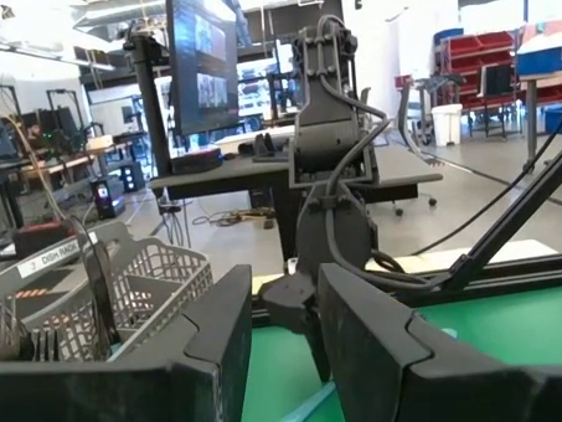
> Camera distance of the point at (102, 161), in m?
roughly 4.845m
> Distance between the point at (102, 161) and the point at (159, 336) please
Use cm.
roughly 530.1cm
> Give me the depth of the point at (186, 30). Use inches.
roughly 40.2in
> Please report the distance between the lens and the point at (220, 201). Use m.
roughly 4.490m
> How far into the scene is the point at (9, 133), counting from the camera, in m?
roughly 3.581m
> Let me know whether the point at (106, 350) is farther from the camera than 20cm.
yes
